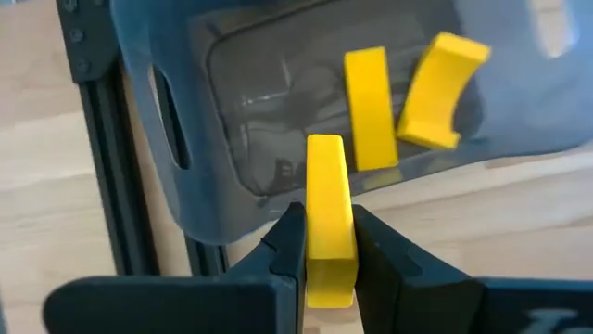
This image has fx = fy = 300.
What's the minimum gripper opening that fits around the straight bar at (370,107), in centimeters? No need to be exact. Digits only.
3
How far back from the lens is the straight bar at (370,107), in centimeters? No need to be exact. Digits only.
19
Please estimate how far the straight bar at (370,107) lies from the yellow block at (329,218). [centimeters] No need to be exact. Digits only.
12
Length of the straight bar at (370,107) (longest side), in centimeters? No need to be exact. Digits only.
8
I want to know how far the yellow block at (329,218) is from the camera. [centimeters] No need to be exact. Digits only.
9
